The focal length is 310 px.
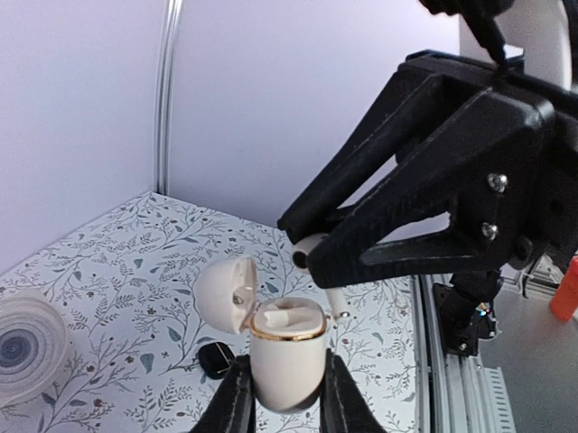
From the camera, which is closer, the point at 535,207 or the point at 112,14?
the point at 535,207

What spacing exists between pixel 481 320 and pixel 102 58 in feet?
3.050

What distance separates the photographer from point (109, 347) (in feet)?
1.126

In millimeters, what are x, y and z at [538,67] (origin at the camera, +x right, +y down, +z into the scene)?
(82, -47, 69)

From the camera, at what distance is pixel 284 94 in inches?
25.76

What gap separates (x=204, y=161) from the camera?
2.550 ft

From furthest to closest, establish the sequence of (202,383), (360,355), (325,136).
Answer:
1. (325,136)
2. (360,355)
3. (202,383)

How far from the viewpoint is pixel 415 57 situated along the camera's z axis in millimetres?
115

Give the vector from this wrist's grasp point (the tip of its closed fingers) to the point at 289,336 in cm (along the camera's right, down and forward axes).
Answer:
(0.0, -2.1, -2.1)

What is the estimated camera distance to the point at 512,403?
1.054 feet

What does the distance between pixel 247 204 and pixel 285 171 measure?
0.140 metres

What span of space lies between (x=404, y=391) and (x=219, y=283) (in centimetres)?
40.0

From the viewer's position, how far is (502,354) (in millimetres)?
420

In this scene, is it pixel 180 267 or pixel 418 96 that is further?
pixel 180 267

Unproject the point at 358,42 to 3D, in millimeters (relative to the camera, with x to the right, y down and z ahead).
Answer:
(152, -356, 567)

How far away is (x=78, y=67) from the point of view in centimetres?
45.5

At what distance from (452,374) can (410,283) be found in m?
0.240

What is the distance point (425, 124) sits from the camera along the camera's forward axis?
0.316 ft

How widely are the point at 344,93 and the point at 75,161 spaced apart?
1.920ft

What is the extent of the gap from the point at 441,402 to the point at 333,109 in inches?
23.03

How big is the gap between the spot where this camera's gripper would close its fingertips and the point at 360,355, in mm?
372

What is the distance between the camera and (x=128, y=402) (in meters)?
0.280

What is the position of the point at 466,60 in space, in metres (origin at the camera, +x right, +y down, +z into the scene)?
(0.073, -0.062, 0.100)

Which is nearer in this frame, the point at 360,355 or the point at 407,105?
the point at 407,105

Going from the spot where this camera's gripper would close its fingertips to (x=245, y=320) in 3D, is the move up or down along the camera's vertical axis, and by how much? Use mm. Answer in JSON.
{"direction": "up", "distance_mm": 20}

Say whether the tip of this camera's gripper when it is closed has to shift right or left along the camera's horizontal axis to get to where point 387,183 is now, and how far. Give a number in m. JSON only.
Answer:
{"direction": "right", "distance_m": 0.028}

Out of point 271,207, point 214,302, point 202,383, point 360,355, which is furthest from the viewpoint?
point 271,207
